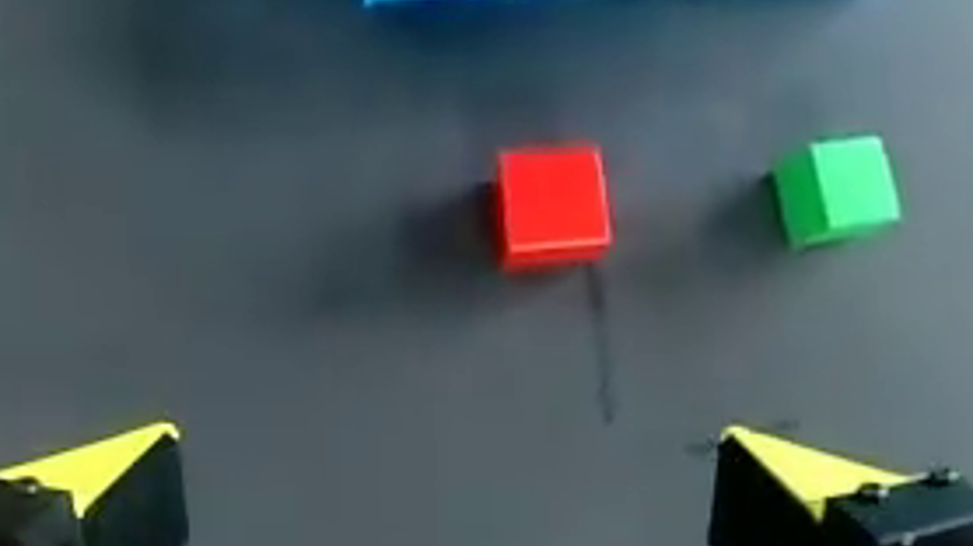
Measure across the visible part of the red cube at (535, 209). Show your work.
True size: about 3.3 cm
Edge pixels: (494, 212), (606, 205)
Size in pixels = sqrt((606 - 494)^2 + (212 - 205)^2) = 112 px
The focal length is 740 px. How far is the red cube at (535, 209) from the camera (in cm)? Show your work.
Distance from the camera = focal length * true size / size in pixels = 740 * 3.3 / 112 = 21.8 cm
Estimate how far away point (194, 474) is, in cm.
21.4
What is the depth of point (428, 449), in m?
0.217
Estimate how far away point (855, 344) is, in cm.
22.5
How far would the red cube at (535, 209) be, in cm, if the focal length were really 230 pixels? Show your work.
Distance from the camera = focal length * true size / size in pixels = 230 * 3.3 / 112 = 6.8 cm
